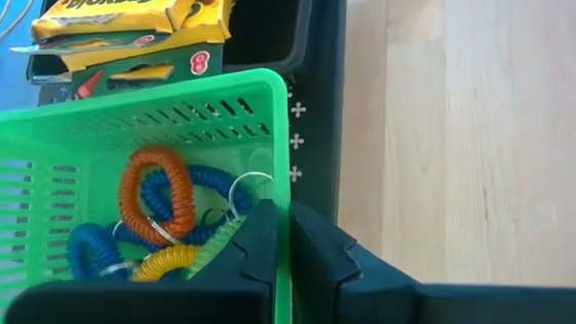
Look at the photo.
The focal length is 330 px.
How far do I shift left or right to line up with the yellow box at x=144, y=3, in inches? 1.9 inches to the left.
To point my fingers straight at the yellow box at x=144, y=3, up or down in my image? Up.
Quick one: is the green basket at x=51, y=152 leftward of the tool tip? Yes.
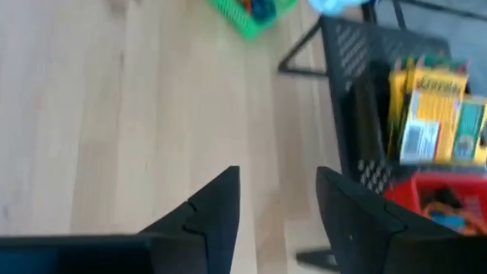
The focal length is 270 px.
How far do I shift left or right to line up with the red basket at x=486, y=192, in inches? 9.8 inches to the right.
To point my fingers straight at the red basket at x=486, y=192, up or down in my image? Down.
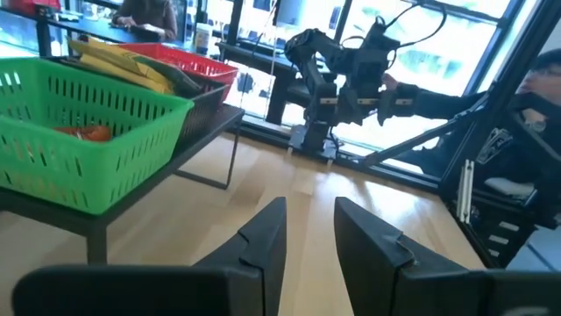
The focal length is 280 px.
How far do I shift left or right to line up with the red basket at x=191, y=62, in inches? 6.2 inches to the left.
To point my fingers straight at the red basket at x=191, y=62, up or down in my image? Up.
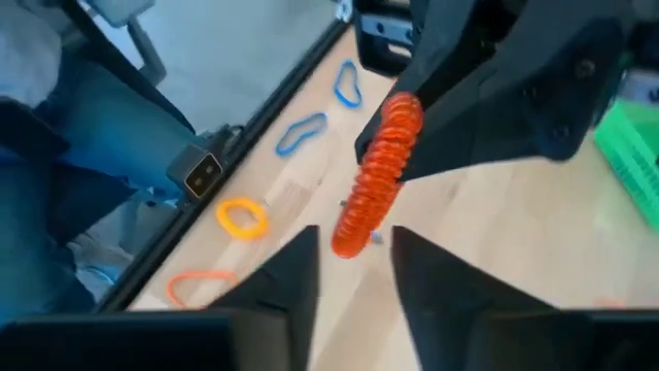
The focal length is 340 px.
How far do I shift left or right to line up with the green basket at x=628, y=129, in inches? 12.1 inches to the right.
